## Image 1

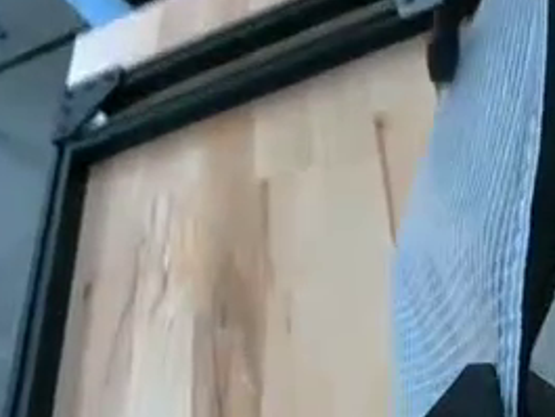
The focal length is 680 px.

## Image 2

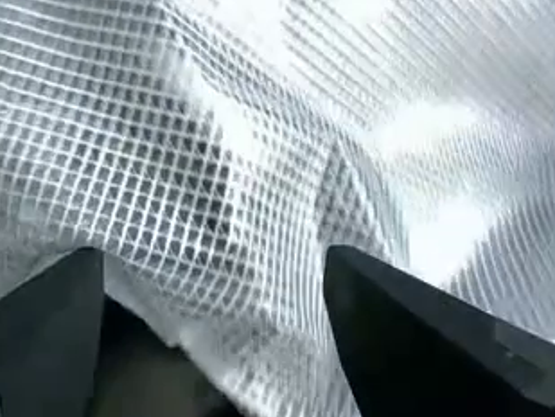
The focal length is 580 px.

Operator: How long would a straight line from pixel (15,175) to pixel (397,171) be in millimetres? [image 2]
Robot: around 103 mm
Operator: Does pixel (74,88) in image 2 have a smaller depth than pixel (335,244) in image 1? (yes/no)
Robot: yes
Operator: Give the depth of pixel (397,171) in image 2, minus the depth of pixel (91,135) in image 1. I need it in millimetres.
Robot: -428 mm
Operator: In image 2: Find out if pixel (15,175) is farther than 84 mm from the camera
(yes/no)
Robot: yes
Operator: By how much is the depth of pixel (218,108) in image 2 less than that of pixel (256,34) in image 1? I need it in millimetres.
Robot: 445 mm
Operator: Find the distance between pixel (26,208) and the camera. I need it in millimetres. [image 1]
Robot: around 2519 mm
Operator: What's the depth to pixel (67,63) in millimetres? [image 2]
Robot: around 117 mm
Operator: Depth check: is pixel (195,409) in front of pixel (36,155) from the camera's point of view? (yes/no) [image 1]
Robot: yes
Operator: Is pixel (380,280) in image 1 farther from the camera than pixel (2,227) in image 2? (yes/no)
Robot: yes
